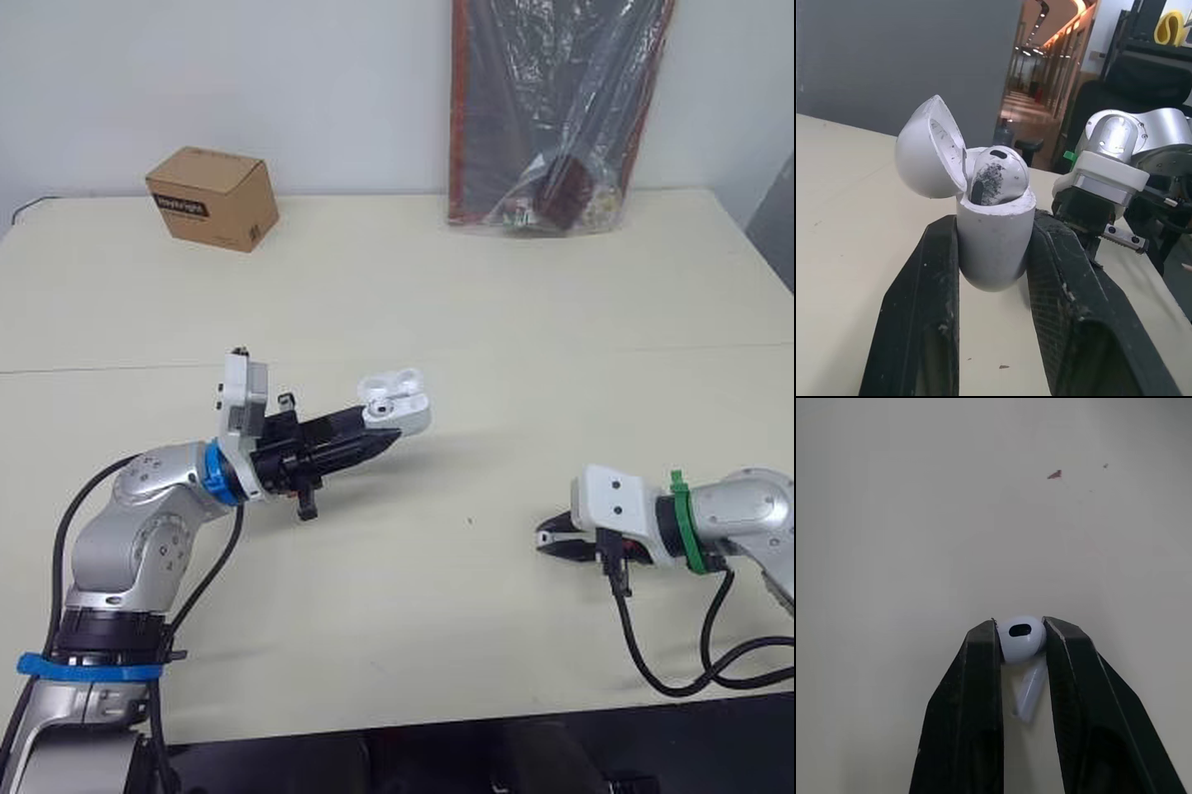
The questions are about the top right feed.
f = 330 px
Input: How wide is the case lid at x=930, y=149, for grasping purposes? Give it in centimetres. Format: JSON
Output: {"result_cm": 1.8}
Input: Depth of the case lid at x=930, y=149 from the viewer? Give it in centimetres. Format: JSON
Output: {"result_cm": 7.0}
